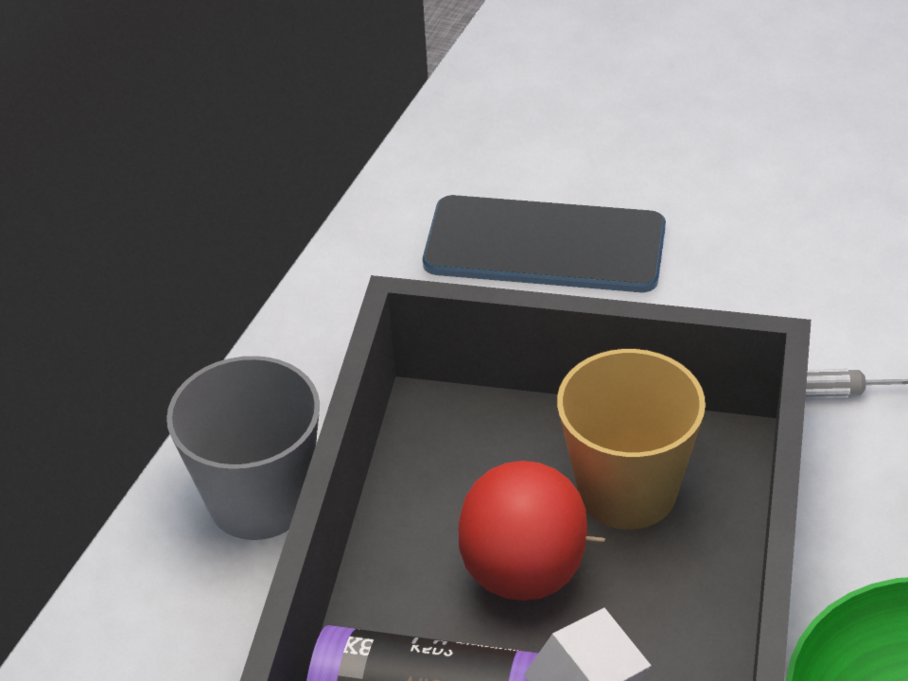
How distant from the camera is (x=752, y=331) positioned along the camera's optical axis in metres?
1.044

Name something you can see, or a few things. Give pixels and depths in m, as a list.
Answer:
- screwdriver (841, 383): 1.093 m
- cup (247, 430): 1.068 m

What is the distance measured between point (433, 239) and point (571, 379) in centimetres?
22.6

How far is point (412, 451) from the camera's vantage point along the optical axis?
1084 mm

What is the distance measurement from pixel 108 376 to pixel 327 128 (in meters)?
0.414

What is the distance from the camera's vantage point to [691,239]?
1210 mm

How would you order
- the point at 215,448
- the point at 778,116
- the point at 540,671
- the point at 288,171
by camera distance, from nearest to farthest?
the point at 540,671, the point at 215,448, the point at 778,116, the point at 288,171

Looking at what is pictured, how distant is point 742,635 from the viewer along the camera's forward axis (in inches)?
38.62

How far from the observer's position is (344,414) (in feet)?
3.311

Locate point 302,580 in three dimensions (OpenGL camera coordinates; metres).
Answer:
(-0.078, -0.124, -0.938)

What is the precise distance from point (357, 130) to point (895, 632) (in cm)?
108.4

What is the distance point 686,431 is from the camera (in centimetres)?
102.4

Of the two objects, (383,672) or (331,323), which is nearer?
(383,672)

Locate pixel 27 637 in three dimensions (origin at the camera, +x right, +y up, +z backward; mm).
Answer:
(-235, -164, -1003)

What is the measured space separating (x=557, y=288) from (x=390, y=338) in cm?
13.9

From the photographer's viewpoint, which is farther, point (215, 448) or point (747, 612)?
point (215, 448)

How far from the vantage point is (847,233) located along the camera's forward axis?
3.965ft

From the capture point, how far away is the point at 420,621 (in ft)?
3.268
